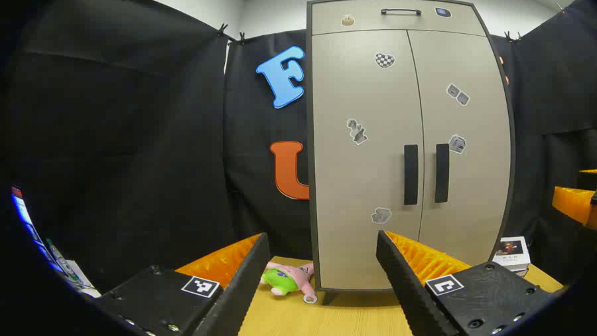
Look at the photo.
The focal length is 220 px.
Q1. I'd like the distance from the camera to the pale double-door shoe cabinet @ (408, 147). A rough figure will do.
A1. 41 centimetres.

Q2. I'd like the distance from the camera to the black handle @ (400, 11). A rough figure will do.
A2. 37 centimetres.

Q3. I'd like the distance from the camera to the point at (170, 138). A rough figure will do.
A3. 76 centimetres.

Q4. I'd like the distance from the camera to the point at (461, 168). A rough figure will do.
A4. 40 centimetres.

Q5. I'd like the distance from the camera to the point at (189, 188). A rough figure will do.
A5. 84 centimetres.

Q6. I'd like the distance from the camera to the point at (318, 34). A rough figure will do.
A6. 45 centimetres.

